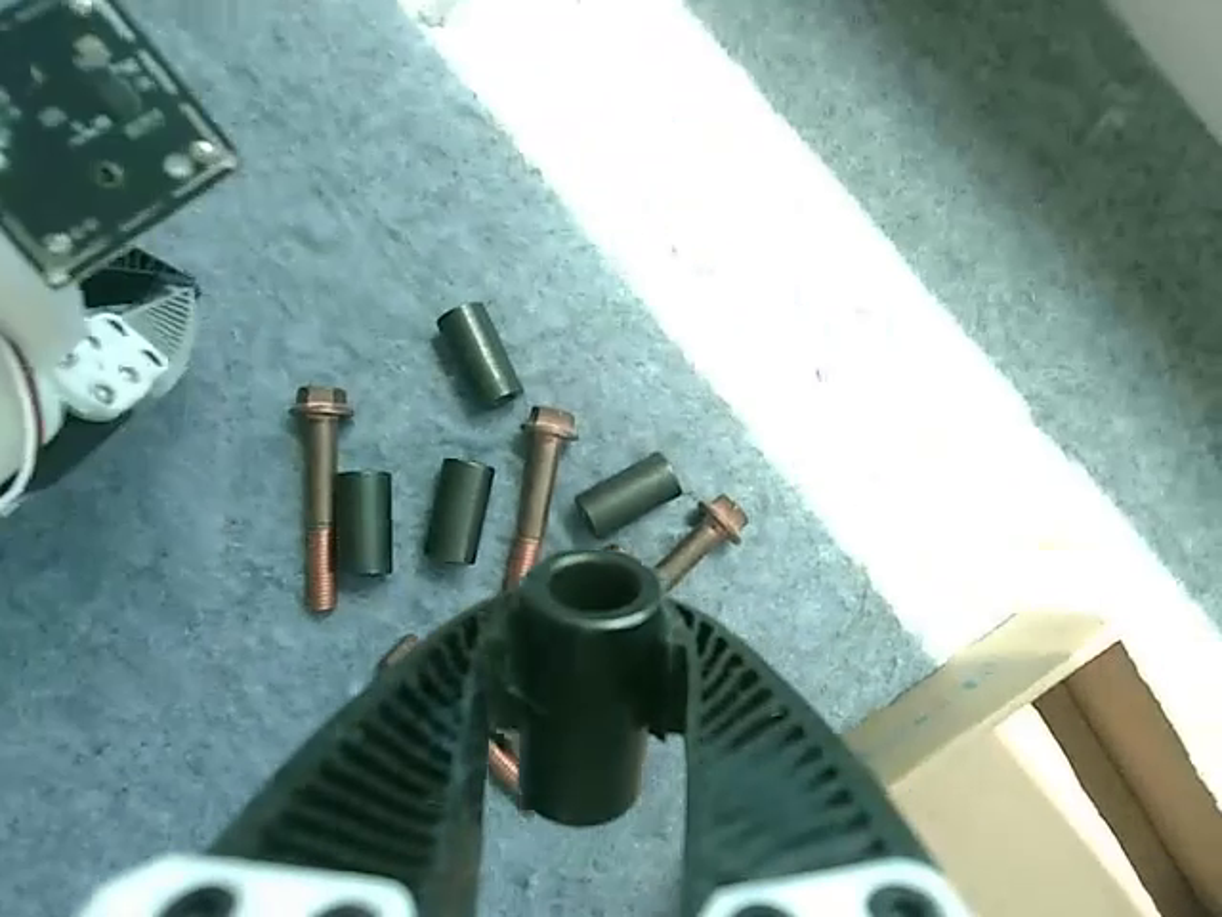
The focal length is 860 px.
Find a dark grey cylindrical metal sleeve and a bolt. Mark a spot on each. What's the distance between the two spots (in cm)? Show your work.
Dark grey cylindrical metal sleeve: at (468, 329), depth: about 28.9 cm
Bolt: at (319, 405), depth: about 28.0 cm
Offset in the image plane: about 5.3 cm
Depth offset = 28.9 - 28.0 = 0.9 cm
Total distance = sqrt(offset in the image plane^2 + depth offset^2) = sqrt(5.3^2 + 0.9^2) = 5.4 cm
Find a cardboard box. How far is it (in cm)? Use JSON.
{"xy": [1033, 759], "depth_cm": 32.6}
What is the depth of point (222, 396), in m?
0.289
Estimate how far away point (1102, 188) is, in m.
0.354
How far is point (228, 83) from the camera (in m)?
0.297
